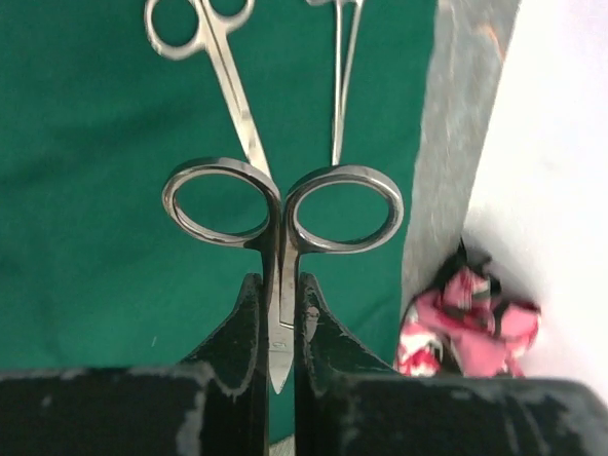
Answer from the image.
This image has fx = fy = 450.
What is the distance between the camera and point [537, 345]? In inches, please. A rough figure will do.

around 23 inches

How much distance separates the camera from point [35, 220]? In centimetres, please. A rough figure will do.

around 18 centimetres

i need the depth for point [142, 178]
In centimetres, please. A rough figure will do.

around 20 centimetres

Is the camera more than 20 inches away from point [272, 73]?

no

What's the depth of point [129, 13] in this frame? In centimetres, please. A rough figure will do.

around 16 centimetres

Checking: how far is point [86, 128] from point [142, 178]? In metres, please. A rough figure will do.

around 0.03 metres

